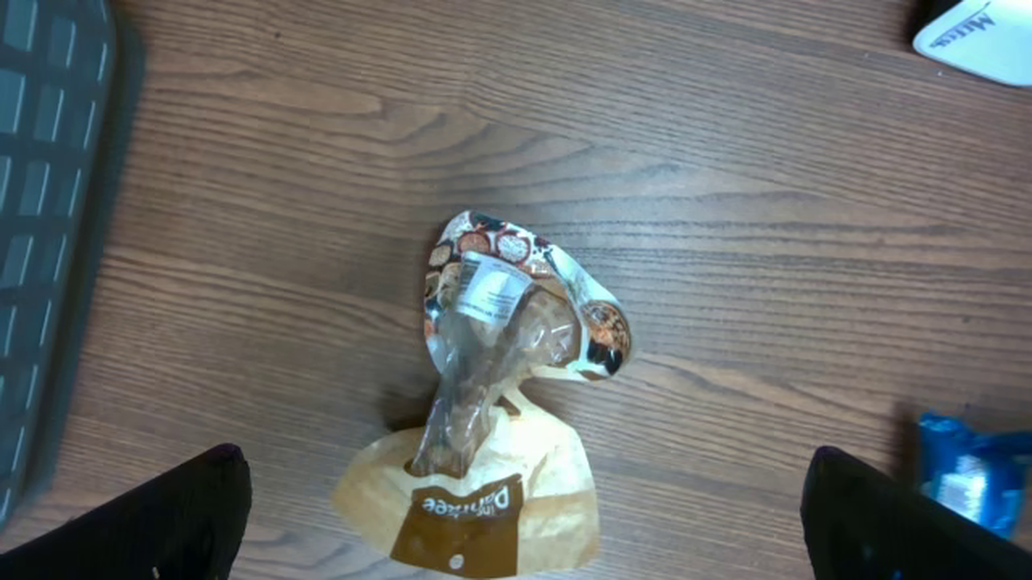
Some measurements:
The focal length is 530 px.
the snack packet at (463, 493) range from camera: 28.9 cm
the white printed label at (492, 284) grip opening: 3.4 cm
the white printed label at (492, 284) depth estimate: 29.0 cm
